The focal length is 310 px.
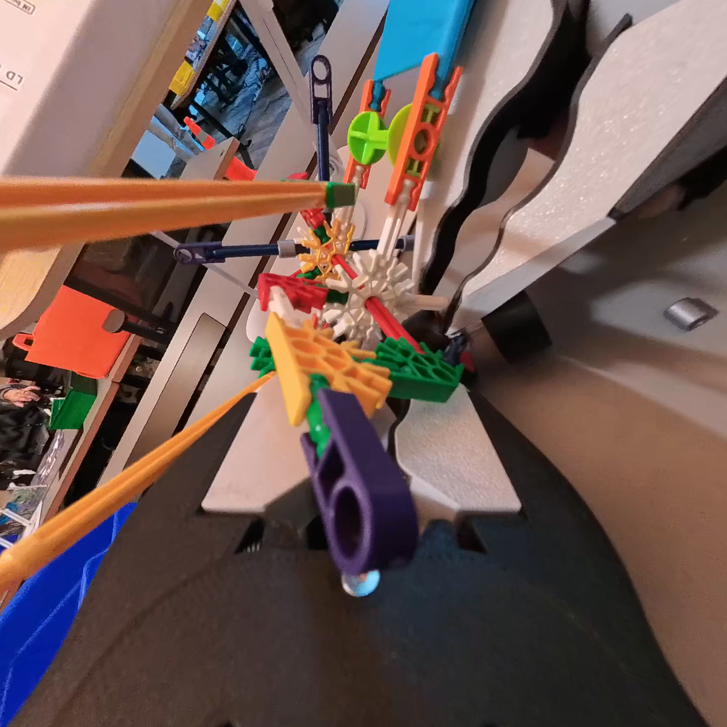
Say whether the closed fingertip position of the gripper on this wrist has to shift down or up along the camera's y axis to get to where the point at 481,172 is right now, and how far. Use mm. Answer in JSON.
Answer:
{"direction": "up", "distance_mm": 51}

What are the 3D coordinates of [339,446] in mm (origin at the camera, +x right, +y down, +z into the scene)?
(-4, 13, 47)

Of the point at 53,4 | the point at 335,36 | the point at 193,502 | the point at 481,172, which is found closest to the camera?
the point at 193,502

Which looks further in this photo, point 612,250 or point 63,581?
point 63,581

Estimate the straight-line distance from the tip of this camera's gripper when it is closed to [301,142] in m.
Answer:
0.382

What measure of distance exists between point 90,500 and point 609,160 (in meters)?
0.144

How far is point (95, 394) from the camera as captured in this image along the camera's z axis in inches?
56.54

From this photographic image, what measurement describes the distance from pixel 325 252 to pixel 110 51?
11.3 cm

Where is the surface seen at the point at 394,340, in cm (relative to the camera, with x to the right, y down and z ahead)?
(1.0, -0.7, 9.5)

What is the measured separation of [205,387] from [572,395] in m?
0.350

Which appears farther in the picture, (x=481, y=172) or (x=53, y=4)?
(x=53, y=4)

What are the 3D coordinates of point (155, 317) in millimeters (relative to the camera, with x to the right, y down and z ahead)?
(-755, -169, 1109)

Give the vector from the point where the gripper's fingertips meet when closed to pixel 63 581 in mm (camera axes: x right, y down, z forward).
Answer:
(-192, 155, 44)

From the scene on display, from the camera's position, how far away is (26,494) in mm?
1433

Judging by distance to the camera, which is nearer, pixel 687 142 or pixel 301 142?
pixel 687 142

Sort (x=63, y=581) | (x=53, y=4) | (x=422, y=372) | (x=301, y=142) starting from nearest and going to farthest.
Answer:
(x=422, y=372), (x=53, y=4), (x=63, y=581), (x=301, y=142)

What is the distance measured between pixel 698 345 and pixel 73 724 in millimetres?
183

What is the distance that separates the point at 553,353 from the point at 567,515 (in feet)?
0.330

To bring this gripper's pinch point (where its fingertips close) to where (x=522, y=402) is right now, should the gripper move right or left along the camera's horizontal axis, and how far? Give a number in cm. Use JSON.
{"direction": "right", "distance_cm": 7.5}

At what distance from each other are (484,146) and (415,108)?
1.06 inches

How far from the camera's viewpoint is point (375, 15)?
0.385 meters

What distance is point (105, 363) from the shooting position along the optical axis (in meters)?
1.364

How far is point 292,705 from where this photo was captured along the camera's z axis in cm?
3.7

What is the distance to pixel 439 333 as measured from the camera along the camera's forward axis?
133 millimetres

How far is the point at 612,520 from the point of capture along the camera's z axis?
0.369 ft

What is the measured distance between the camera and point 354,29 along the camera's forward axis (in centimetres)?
41.3

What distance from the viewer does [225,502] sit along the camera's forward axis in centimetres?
6.4
